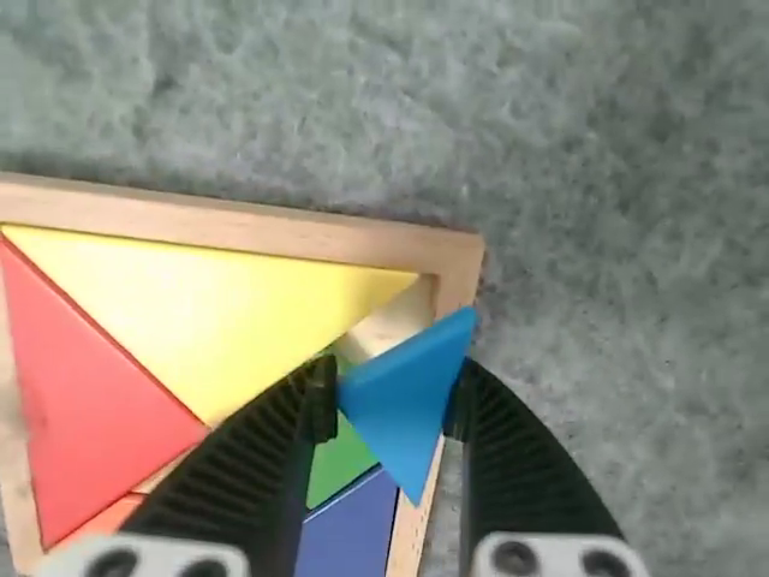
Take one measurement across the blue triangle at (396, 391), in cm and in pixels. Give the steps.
Physical span ≈ 2.4 cm
Edge pixels: (344, 375), (446, 407)
Span in the image = sqrt((446 - 344)^2 + (407 - 375)^2) = 107 px
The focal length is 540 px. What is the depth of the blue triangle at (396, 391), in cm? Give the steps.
Distance from the camera = focal length * physical span / span in the image = 540 * 2.4 / 107 = 12.1 cm
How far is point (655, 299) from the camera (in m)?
0.14
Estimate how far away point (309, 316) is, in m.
0.13
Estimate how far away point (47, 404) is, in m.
0.14
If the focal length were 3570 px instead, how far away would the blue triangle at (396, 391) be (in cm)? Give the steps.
Distance from the camera = focal length * physical span / span in the image = 3570 * 2.4 / 107 = 80.1 cm
